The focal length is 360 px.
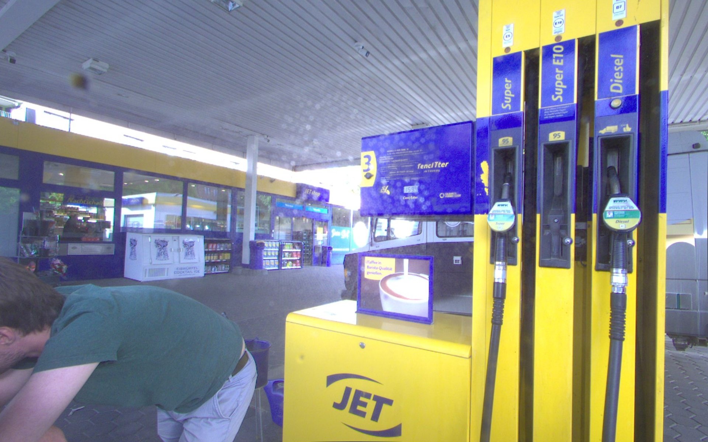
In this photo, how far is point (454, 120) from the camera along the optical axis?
1.28 meters

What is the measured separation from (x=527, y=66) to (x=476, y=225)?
1.81ft

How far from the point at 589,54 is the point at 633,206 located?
504 millimetres

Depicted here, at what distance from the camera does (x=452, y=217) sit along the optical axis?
1453mm

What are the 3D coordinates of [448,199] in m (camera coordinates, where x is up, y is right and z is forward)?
(0.09, 0.32, 1.23)

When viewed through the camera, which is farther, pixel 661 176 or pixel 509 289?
pixel 509 289

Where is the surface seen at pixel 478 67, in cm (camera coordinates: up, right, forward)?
(50, 40, 117)

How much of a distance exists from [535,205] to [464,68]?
0.47m

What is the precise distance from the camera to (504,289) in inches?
196

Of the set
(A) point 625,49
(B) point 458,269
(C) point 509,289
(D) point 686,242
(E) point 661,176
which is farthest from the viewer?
(B) point 458,269

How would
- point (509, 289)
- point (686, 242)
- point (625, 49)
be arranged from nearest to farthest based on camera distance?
point (625, 49), point (686, 242), point (509, 289)

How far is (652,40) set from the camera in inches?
44.6

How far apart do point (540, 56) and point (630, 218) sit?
535 millimetres

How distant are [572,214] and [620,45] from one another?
1.55 ft

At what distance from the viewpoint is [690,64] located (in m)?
1.14

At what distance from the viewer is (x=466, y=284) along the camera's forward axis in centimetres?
527

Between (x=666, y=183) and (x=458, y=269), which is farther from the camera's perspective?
(x=458, y=269)

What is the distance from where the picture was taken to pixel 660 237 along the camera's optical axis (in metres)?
1.01

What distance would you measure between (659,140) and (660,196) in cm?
17

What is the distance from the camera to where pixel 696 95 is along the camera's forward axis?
1089mm

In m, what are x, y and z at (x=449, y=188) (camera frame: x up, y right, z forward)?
(0.13, 0.33, 1.25)

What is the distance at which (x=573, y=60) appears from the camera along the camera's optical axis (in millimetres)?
1085
